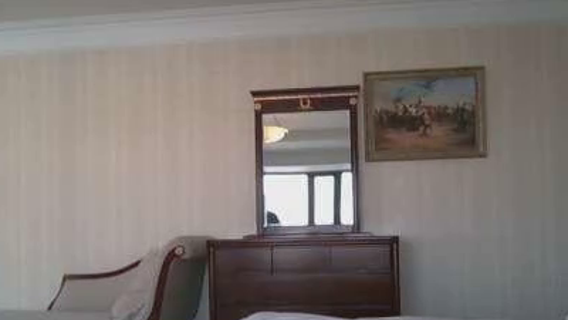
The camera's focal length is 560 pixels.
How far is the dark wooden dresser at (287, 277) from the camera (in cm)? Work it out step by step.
Physical span ≈ 113.0 cm
Opposite edges: (210, 281), (399, 272)
Span in pixels = √((399 - 210)² + (281 - 272)²) = 189 px
Distance = focal length × physical span / span in pixels = 560 × 113.0 / 189 = 334.8 cm
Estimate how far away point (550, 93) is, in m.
3.63
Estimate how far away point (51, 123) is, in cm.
401.0
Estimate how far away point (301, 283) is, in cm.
333.6
